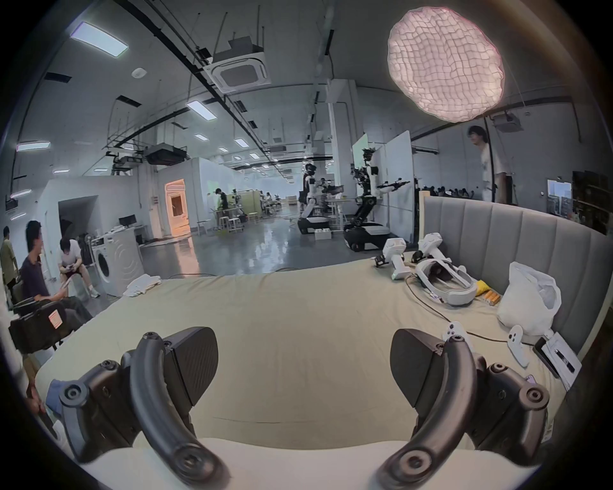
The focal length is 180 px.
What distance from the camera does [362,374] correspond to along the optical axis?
33.9 centimetres

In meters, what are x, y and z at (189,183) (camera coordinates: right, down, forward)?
(-4.432, -2.348, 5.680)

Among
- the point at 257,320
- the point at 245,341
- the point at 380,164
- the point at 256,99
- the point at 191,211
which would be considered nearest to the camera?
the point at 245,341

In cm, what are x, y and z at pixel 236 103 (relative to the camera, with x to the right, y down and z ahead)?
(-250.7, -504.6, 481.9)

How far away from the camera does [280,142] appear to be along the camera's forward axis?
6.638 meters

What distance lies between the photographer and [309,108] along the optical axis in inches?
223.48

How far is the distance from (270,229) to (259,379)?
481.9 centimetres

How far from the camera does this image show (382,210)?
354.5 centimetres

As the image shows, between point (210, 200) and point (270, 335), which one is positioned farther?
point (210, 200)

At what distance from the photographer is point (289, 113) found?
589.0 cm

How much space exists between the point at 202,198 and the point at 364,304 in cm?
688.7

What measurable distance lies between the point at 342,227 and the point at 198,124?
20.639 feet

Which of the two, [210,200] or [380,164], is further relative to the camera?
[210,200]

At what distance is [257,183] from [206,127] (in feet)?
10.023

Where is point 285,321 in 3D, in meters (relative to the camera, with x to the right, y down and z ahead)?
(-0.071, 0.253, 0.565)

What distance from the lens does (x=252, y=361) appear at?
1.312 ft

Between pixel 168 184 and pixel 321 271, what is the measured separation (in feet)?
25.209

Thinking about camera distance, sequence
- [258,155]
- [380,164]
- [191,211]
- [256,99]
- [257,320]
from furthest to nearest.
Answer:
[258,155]
[191,211]
[256,99]
[380,164]
[257,320]

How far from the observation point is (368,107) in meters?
5.307

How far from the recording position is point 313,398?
291 mm

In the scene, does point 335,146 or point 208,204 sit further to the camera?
point 208,204

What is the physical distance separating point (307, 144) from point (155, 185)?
21.039ft

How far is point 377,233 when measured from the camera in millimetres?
2493
